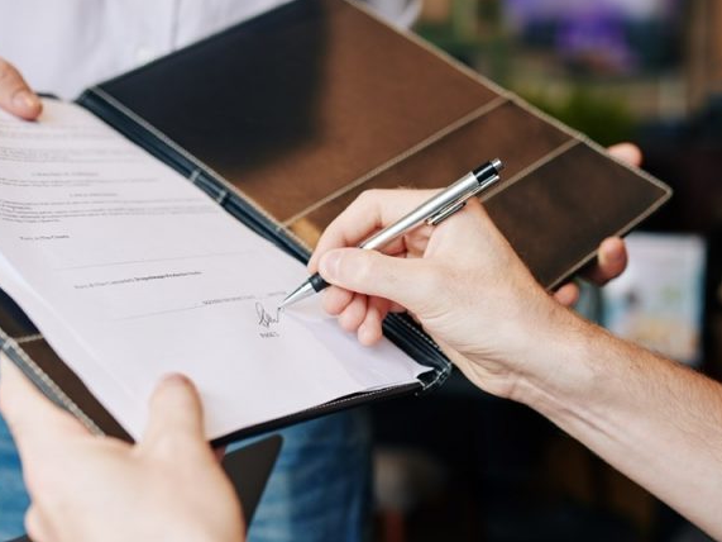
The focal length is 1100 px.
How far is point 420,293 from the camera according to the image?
2.23 ft

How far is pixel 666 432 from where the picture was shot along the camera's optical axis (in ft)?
2.64

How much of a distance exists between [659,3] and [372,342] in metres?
7.79

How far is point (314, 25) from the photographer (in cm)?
90

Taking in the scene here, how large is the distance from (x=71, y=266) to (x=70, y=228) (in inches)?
1.7

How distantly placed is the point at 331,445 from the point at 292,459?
0.04 meters

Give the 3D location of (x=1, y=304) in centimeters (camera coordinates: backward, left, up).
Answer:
(-55, 18, -2)

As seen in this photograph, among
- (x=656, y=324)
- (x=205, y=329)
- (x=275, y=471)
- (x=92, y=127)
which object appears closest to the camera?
(x=205, y=329)

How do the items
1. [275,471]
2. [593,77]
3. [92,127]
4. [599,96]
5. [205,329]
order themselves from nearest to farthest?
[205,329] → [92,127] → [275,471] → [599,96] → [593,77]

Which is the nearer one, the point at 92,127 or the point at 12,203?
the point at 12,203

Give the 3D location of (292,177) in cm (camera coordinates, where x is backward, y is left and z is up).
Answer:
(-78, 5, 7)

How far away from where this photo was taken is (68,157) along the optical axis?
28.2 inches

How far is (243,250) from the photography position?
717 millimetres

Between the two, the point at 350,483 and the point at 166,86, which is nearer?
the point at 166,86

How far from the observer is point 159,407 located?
1.67 feet

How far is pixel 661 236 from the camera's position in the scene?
204 cm

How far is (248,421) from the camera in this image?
56cm

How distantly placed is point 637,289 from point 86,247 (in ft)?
4.87

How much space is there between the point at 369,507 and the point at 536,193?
1.26ft

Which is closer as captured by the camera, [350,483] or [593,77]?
[350,483]

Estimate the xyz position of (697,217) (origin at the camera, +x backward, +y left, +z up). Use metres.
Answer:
(-4.84, -1.46, 0.23)

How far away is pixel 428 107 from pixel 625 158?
6.8 inches

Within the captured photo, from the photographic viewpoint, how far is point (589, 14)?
26.9 ft
